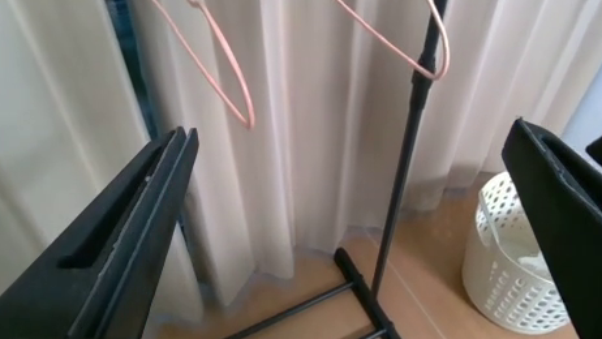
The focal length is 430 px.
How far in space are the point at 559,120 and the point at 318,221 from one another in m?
0.96

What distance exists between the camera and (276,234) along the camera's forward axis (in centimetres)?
111.6

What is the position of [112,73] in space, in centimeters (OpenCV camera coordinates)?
(-27.8, -14.2, 63.7)

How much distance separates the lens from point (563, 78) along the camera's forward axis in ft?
4.42

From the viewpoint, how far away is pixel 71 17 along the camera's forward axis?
581 millimetres

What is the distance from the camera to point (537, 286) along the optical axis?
0.97 m

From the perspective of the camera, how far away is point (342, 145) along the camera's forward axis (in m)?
1.01

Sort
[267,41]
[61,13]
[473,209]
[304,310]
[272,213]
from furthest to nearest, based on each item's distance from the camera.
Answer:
1. [473,209]
2. [304,310]
3. [272,213]
4. [267,41]
5. [61,13]

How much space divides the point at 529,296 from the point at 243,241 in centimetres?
73.0

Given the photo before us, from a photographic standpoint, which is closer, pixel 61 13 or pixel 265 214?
pixel 61 13

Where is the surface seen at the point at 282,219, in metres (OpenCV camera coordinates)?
(-0.046, 0.123, 1.070)

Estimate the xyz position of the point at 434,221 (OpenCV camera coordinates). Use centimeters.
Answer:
(46.4, 17.7, 147.5)

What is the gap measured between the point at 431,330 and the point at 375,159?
0.51 metres

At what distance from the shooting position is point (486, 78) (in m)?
1.13

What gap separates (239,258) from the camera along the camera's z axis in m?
1.16

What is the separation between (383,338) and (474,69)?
2.477 ft

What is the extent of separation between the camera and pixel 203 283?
116.2 cm

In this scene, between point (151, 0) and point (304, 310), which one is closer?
point (151, 0)

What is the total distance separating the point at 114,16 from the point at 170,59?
9.4cm

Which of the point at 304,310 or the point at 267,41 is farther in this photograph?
the point at 304,310

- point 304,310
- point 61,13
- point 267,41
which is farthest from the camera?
point 304,310

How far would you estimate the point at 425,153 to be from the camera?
1.27 meters

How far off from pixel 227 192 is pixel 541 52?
94.4 cm
